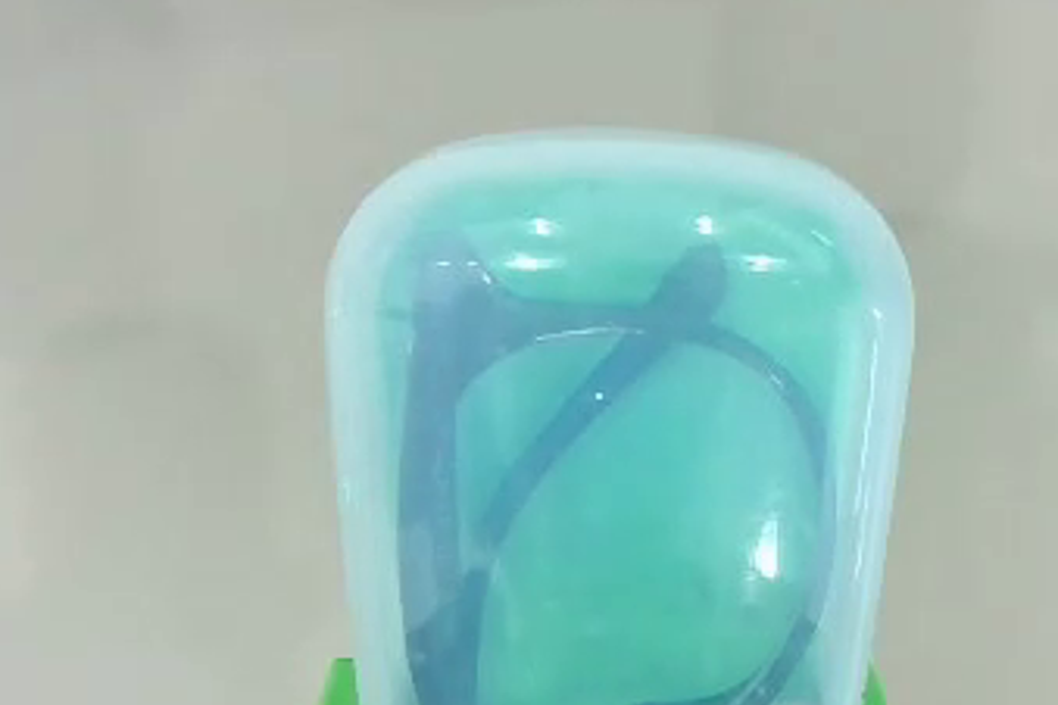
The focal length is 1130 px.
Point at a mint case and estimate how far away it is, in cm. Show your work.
Pixel: (610, 600)
Edge pixels: (357, 625), (869, 625)
Size in pixels = 869 - 357 = 512 px
True size ≈ 5.6 cm
Depth = focal length · true size / size in pixels = 1130 · 5.6 / 512 = 12.4 cm
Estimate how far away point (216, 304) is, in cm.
27.4
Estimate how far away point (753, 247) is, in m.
0.11
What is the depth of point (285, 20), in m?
0.25
